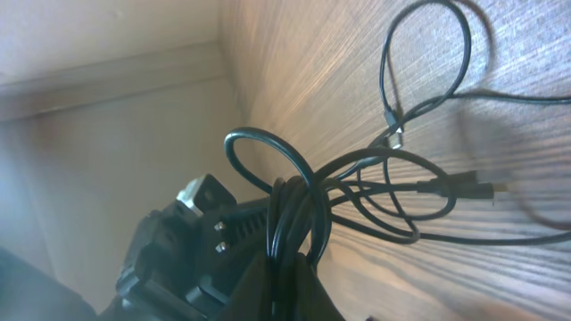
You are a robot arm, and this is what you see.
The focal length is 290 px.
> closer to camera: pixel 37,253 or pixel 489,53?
pixel 489,53
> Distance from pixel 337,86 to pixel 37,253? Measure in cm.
87.4
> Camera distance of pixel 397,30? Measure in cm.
22.8
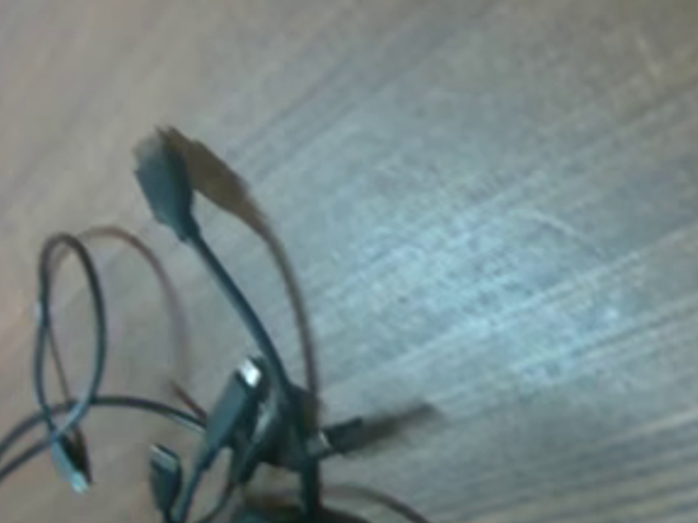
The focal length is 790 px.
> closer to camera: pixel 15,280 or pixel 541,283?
pixel 541,283
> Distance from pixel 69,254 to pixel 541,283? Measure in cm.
21.6
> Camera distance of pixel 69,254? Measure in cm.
33.3
